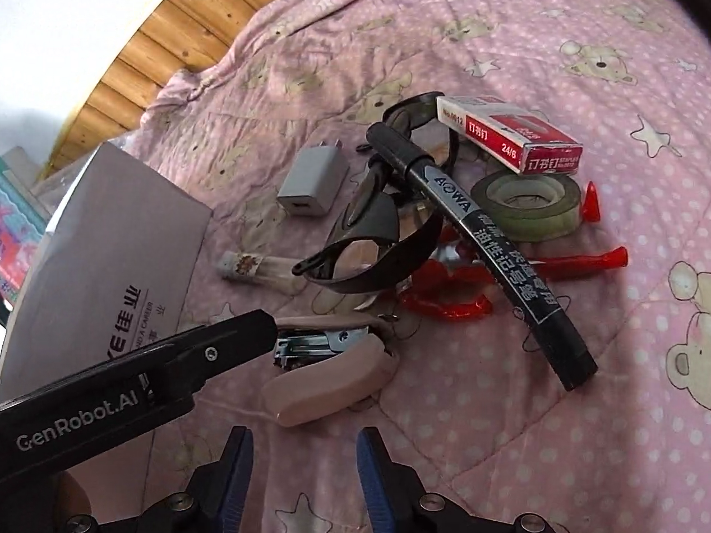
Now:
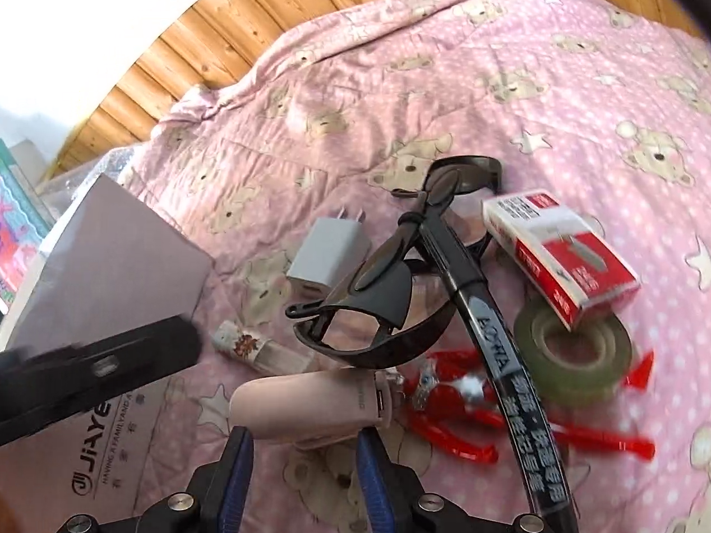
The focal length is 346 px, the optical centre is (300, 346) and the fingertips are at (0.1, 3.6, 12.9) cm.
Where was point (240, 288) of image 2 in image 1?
[238, 224]
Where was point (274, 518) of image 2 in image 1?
[284, 407]
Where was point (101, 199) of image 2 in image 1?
[106, 164]
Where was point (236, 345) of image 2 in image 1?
[238, 266]
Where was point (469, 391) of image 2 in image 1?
[447, 257]
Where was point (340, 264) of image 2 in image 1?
[322, 181]
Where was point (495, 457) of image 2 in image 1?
[482, 308]
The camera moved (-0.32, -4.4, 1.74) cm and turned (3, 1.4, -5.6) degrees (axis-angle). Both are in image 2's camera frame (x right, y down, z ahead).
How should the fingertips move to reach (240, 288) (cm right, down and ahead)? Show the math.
Same point in image 1: (238, 224)
Lens distortion: too large to triangulate
Depth ≈ 23.6 cm
Right of the camera = (x − centre x) × depth / focal length = (240 − 300) × 23.6 / 346 = -4.1 cm
Down from the camera = (y − centre y) × depth / focal length = (288 − 346) × 23.6 / 346 = -4.0 cm
Offset = (right, down, depth) − fingertips = (-4.1, -4.0, 23.6) − (0.1, 3.6, 12.9) = (-4.2, -7.6, 10.7) cm
Would the fingertips close on that exact spot? no
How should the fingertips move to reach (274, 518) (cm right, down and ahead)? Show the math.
Same point in image 1: (284, 407)
Lens distortion: too large to triangulate
Depth ≈ 14.8 cm
Right of the camera ≈ -1.2 cm
Down from the camera ≈ 8.1 cm
Offset = (right, down, depth) − fingertips = (-1.2, 8.1, 14.8) − (0.1, 3.6, 12.9) = (-1.3, 4.5, 1.9) cm
Would the fingertips close on that exact spot? no
